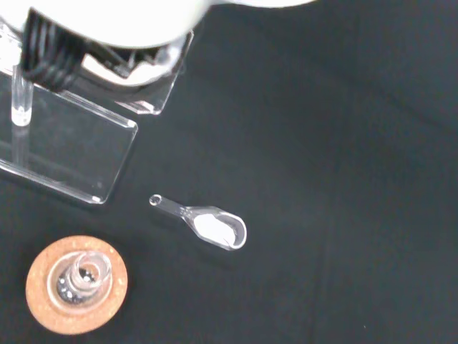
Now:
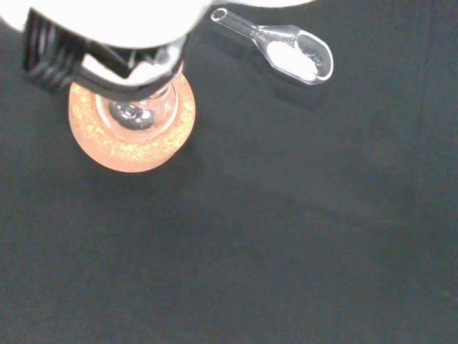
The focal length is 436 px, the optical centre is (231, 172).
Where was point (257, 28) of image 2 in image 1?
[185, 209]
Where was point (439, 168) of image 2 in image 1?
[334, 317]
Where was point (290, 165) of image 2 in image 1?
[207, 321]
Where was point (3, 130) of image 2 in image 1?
out of view
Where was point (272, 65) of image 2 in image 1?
[197, 235]
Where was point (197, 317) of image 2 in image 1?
out of view
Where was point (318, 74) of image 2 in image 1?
[233, 243]
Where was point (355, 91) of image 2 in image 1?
[265, 253]
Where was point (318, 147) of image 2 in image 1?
[231, 303]
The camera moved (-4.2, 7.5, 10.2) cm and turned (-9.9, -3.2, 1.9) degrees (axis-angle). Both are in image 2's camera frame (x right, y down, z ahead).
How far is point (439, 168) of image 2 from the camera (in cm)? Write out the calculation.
Match in image 1: (334, 317)
Lens distortion: small
Corrected for the turn = (334, 317) rotated by (9.9, 3.2, -1.9) degrees = (359, 235)
Disparity in x = 359 − 439 = -80 px
Pixels from centre = 359 − 231 = 128 px
Depth = (focal length × move right − pixels from centre × move ahead) ÷ disparity = (436 × (-4.2) − 128 × 10.2) ÷ (-80) = (-1831.2 − 1305.6) ÷ (-80) = -3136.8 ÷ (-80) = 39.2 cm
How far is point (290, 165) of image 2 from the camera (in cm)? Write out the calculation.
Match in image 1: (207, 321)
Lens distortion: small
Corrected for the turn = (207, 321) rotated by (9.9, 3.2, -1.9) degrees = (235, 241)
Disparity in y = 241 − 165 = 76 px
Pixels from centre = 241 − 172 = 69 px
Depth = (focal length × move down − pixels from centre × move ahead) ÷ disparity = (436 × 7.5 − 69 × 10.2) ÷ 76 = (3270 − 703.8) ÷ 76 = 2566.2 ÷ 76 = 33.8 cm
